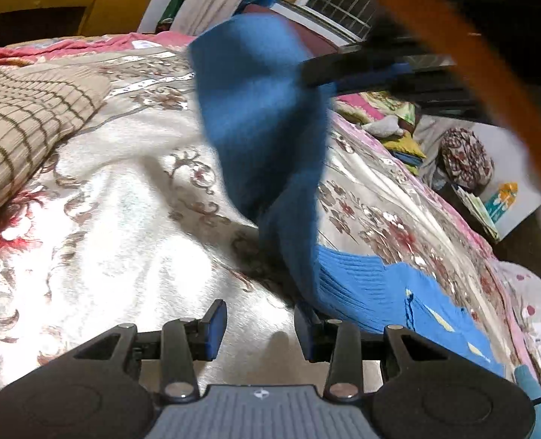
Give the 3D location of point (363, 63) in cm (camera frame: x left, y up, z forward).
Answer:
(-4.0, 6.8, 10.3)

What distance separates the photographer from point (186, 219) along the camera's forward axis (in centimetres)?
20.2

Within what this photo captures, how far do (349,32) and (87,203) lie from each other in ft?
7.75

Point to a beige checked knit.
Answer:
[7,132]

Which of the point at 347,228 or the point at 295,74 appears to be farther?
the point at 347,228

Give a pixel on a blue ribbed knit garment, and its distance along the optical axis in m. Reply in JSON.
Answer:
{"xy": [372, 282], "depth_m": 0.262}

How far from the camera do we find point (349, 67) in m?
0.11

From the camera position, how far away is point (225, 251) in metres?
0.20

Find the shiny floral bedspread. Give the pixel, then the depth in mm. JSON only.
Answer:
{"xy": [127, 226], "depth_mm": 170}

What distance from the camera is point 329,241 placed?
0.29 meters

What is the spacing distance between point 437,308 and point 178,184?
1.181 feet

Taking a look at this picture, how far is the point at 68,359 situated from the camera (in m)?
0.06

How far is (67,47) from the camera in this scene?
354mm

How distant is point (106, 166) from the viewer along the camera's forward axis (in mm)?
199

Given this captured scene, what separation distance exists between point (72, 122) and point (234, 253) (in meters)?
0.20

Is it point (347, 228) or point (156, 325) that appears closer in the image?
point (156, 325)

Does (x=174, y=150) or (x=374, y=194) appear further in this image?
(x=374, y=194)

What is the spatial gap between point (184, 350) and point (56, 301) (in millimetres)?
93

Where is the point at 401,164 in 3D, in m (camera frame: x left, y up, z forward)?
(-0.598, 0.259, 1.167)

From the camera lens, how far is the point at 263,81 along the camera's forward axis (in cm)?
13.5
